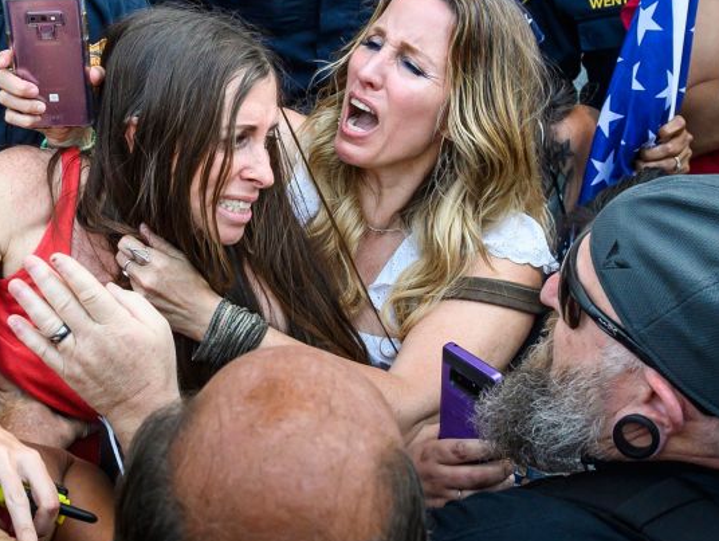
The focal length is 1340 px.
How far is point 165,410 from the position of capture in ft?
5.03

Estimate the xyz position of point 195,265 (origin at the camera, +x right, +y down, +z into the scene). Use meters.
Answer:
(-0.31, -0.01, 2.54)

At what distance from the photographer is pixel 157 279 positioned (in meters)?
2.46

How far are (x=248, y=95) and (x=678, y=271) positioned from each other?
3.09 feet

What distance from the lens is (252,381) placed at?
1428 millimetres

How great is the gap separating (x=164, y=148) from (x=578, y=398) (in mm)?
911

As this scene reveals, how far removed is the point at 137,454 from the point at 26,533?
506 mm

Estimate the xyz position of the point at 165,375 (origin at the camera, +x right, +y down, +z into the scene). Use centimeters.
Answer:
(-32, 17, 218)

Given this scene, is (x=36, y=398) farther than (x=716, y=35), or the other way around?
(x=716, y=35)

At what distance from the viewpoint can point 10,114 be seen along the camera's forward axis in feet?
8.19

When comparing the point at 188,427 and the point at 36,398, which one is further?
the point at 36,398

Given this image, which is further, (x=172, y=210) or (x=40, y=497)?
(x=172, y=210)

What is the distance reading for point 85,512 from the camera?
2030 mm

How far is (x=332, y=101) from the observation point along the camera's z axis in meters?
3.05

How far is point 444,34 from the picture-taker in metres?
2.88

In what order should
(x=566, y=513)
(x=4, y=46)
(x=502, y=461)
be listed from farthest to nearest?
1. (x=4, y=46)
2. (x=502, y=461)
3. (x=566, y=513)

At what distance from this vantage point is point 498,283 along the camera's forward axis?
8.89 ft

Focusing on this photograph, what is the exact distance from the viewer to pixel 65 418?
246cm

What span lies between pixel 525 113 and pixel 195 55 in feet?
2.62

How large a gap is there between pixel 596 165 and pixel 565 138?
0.54 feet

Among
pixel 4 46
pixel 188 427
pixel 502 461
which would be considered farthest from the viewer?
pixel 4 46

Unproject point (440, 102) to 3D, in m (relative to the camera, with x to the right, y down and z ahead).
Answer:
(0.17, -0.36, 2.86)

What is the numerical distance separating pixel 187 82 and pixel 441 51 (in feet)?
2.17
